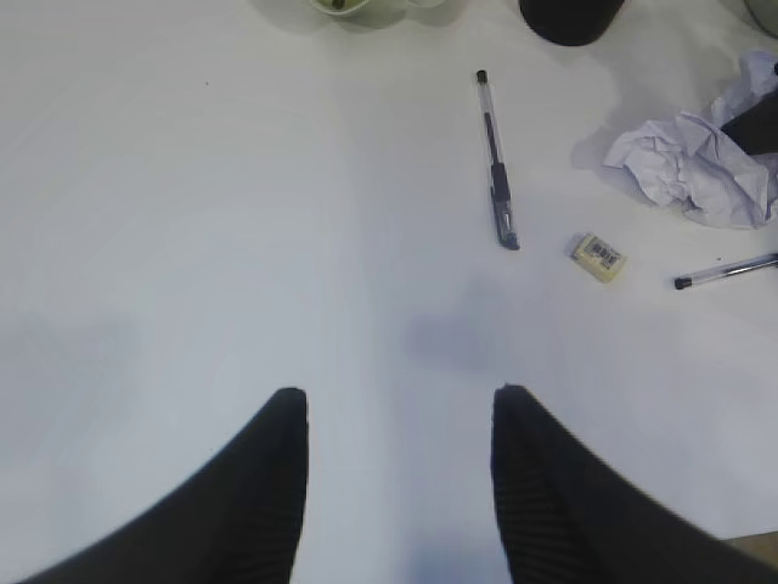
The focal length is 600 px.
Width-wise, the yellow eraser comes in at 0.03 m.
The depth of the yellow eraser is 0.42 m.
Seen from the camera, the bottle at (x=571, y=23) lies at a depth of 0.47 m.
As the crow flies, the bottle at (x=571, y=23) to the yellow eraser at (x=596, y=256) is 0.19 m.
